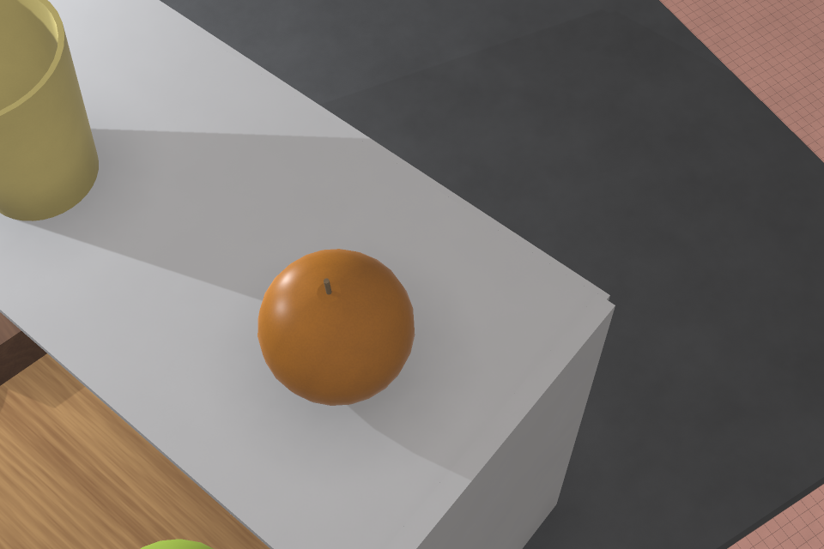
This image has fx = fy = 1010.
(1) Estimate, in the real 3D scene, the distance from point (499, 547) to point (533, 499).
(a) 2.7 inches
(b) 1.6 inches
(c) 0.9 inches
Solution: (b) 1.6 inches
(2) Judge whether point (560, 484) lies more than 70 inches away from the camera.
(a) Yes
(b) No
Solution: (b) No
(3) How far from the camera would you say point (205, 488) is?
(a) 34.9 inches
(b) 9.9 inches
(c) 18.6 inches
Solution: (c) 18.6 inches
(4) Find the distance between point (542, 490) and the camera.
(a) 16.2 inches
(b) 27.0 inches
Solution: (b) 27.0 inches
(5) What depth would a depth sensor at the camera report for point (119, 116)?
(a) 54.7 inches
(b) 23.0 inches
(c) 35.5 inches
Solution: (b) 23.0 inches
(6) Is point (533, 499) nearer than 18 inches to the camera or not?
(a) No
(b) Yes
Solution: (a) No
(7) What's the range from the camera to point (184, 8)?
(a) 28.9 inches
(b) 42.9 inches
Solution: (b) 42.9 inches
